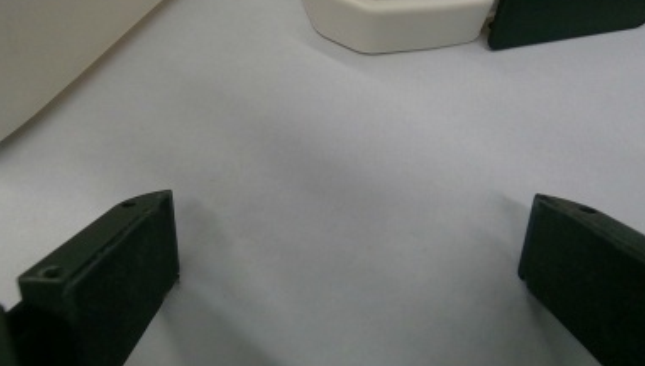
(1) So which is further, the point at (418, 236) or the point at (569, 295)? Tell me briefly.
Solution: The point at (418, 236) is the more distant one.
(2) how far away is the tabletop near (334, 185) from the point at (66, 199)
Tell me briefly.
Solution: My estimate is 3.2 inches.
(3) Estimate the real-world distance between the point at (295, 122) and the point at (254, 361). Tell me briefly.
Solution: The distance is about 2.8 inches.
(4) From the camera's point of view, which is nearer: the tabletop near (334, 185) or the point at (254, 361)? Tell me briefly.
Solution: That would be the point at (254, 361).
